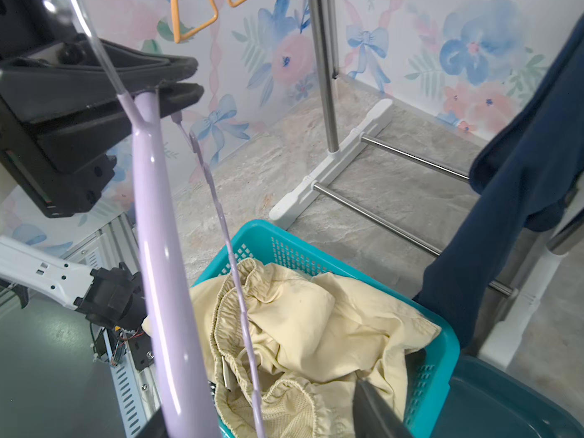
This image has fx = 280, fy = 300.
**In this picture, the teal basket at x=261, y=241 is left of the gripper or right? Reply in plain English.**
Should be left.

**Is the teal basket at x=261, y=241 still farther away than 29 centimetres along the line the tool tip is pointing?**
Yes

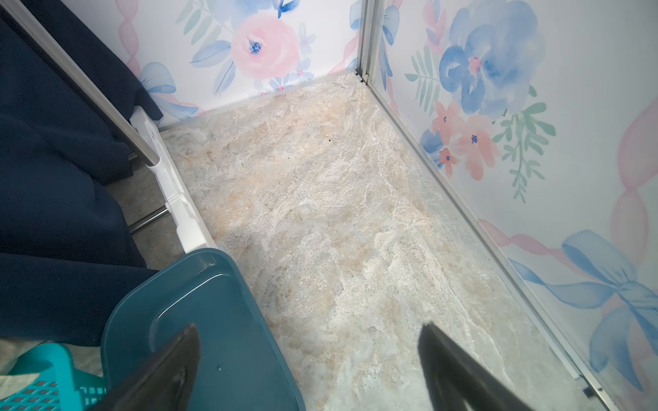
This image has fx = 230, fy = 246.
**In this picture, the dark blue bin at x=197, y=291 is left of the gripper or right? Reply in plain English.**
Should be left.

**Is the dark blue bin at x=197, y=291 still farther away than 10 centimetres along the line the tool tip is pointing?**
Yes

